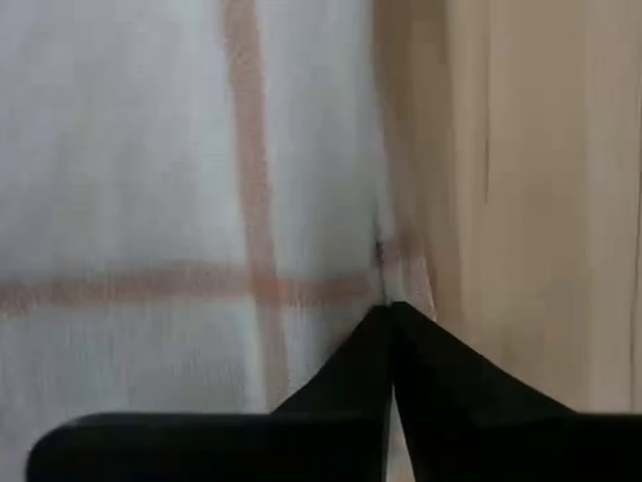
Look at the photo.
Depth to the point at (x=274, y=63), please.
9.3 cm
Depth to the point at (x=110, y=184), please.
9.1 cm
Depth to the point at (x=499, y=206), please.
11.2 cm
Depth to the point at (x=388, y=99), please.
10.1 cm
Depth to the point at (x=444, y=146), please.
10.6 cm
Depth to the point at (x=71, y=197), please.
9.1 cm
